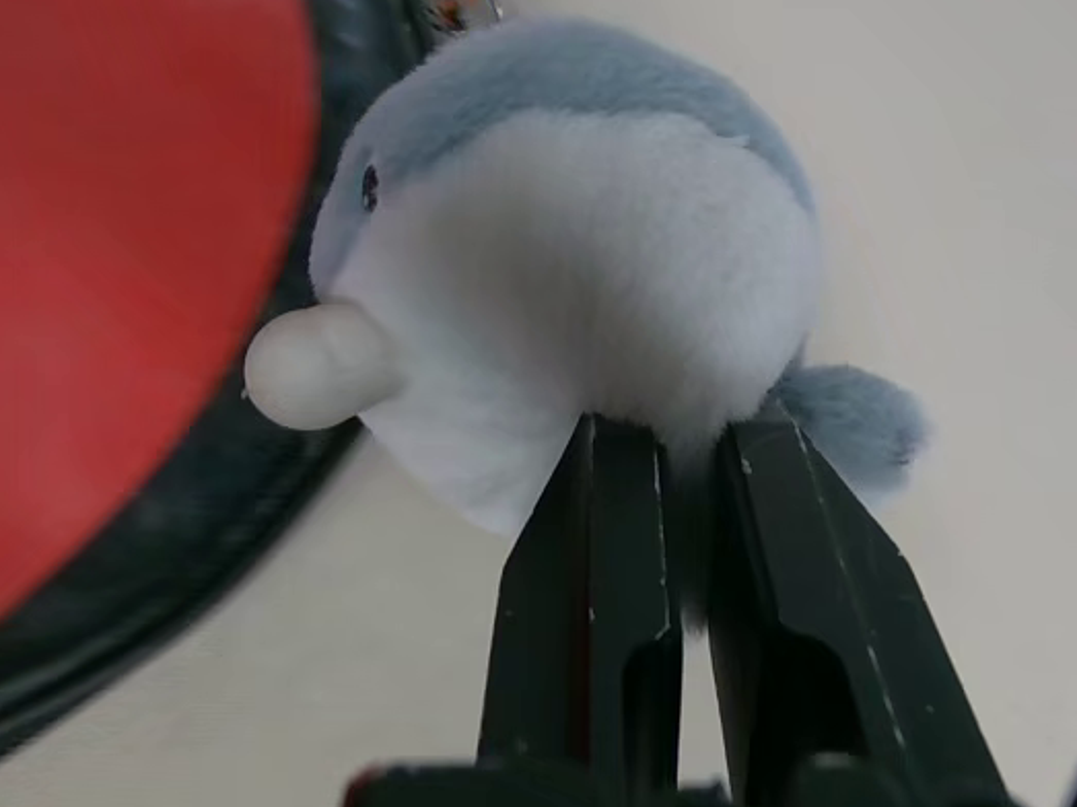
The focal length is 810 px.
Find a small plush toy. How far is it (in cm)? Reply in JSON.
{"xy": [575, 307], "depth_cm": 8.6}
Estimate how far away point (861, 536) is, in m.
0.069
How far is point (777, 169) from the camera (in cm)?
9.3
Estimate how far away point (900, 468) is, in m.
0.096
